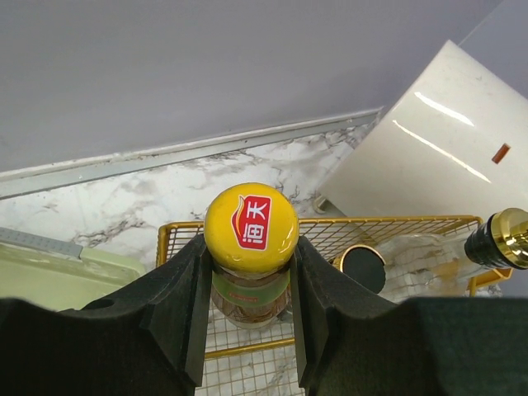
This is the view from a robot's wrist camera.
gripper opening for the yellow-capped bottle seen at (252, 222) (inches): 1
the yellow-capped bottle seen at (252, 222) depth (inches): 5
